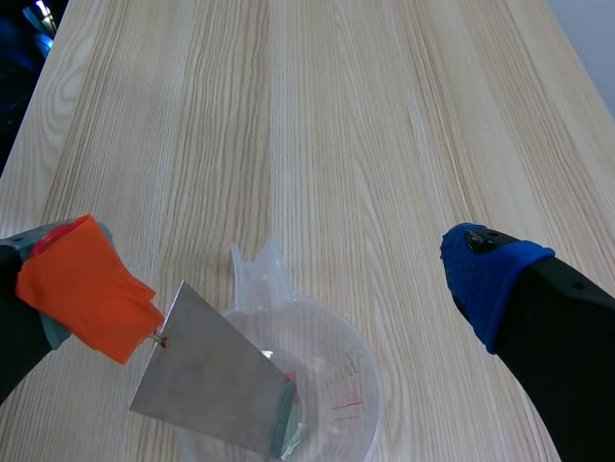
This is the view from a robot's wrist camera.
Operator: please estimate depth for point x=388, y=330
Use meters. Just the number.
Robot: 0.29
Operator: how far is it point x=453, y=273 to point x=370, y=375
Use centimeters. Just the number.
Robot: 11
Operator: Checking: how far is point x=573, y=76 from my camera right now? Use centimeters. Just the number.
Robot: 48
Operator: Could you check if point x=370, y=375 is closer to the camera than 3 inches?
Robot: no
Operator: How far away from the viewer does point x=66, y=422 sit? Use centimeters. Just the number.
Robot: 24
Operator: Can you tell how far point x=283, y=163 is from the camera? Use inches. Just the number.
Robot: 14
